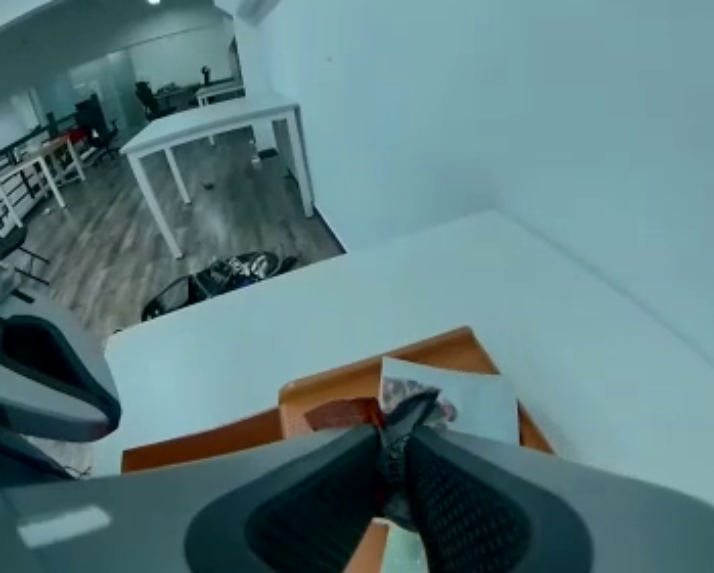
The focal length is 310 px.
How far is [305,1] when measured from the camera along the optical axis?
1.001 m

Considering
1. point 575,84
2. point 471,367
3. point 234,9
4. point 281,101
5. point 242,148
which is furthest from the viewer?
point 242,148

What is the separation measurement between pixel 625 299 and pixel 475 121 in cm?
36.4

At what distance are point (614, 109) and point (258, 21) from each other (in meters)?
2.913

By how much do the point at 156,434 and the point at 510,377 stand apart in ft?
1.086

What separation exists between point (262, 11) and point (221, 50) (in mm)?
4048

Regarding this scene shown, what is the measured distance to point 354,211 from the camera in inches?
49.43

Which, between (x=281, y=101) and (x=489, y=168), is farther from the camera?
(x=281, y=101)

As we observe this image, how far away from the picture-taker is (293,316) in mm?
347

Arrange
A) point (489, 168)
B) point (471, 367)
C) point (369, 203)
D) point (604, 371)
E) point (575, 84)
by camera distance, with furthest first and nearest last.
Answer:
point (369, 203)
point (489, 168)
point (575, 84)
point (604, 371)
point (471, 367)

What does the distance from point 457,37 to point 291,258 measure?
56.29 inches

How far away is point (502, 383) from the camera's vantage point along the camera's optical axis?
0.169 meters

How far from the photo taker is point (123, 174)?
3.651 m

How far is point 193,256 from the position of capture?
1.955 meters

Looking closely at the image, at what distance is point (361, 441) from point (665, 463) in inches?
10.71

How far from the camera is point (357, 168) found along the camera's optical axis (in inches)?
42.03

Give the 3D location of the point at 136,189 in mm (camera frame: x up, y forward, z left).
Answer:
(1074, 3140, 2555)

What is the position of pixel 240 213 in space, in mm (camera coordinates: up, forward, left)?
(543, 2284, 892)

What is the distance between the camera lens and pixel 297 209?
220.3cm

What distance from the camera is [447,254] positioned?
398mm

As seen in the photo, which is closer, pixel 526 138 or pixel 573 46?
pixel 573 46

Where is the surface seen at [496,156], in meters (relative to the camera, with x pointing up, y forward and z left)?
(0.212, 0.442, -0.221)

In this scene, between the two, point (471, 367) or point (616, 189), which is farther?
point (616, 189)
